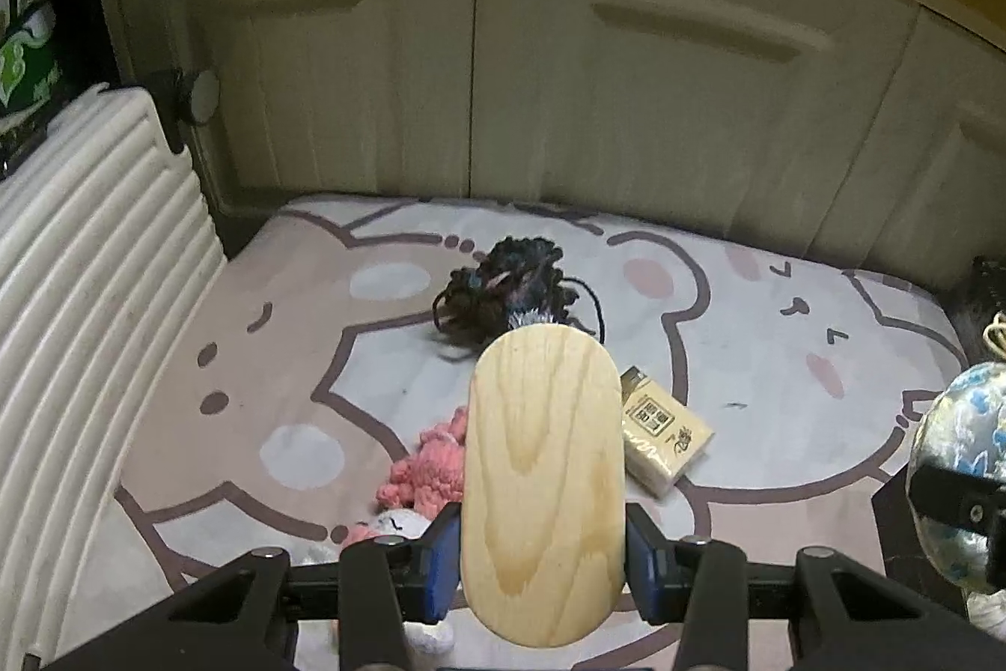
1. What width must the gripper clear to close on the oval wooden block?
1) 9.4 cm 2) 15.5 cm 3) 3.5 cm 4) 5.8 cm
3
